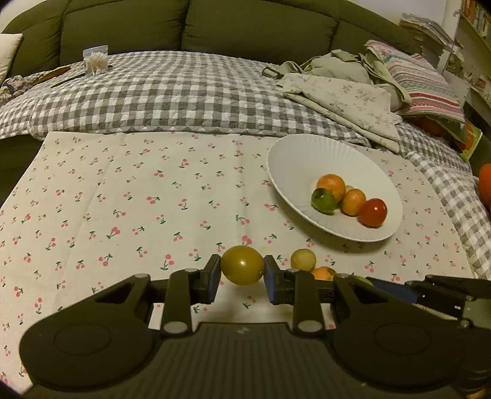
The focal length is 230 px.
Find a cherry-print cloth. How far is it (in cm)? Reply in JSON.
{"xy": [101, 209], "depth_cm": 25.1}
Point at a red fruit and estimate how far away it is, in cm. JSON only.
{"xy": [372, 214], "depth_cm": 24.9}
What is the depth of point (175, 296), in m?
0.079
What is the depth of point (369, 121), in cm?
45.8
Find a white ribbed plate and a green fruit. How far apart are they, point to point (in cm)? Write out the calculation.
White ribbed plate: pixel (299, 160), depth ≈ 33.8 cm
Green fruit: pixel (322, 200), depth ≈ 26.7 cm
Offset across the image ≈ 6.4 cm
Depth offset = 33.8 − 26.7 = 7.1 cm
Straight-line distance = √(offset across the image² + depth offset²) = √(6.4² + 7.1²) = 9.6 cm
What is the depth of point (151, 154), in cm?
33.5
